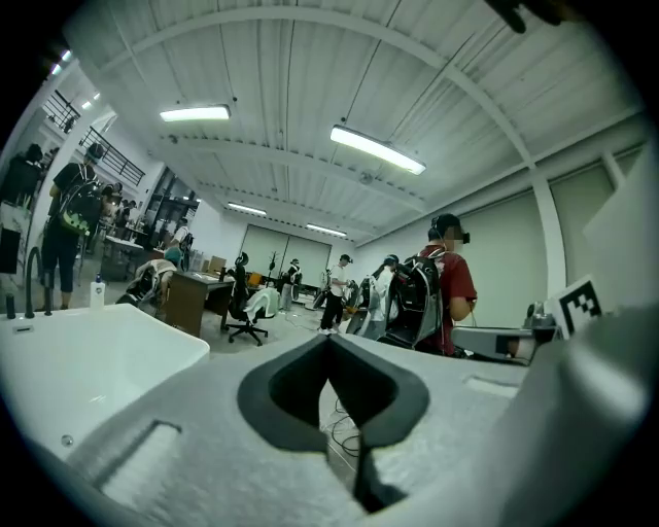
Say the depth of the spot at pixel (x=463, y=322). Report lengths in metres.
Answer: About 1.680 m from the camera.
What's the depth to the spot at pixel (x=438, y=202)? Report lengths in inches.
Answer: That's 88.5 in.
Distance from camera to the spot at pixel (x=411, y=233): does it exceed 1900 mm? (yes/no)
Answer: Yes
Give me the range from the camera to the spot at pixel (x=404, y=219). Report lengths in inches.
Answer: 128.1 in.
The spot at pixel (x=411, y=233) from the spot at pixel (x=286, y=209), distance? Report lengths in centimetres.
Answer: That's roughly 309.5 cm.
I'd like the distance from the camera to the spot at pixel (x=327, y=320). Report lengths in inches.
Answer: It's roughly 119.9 in from the lens.
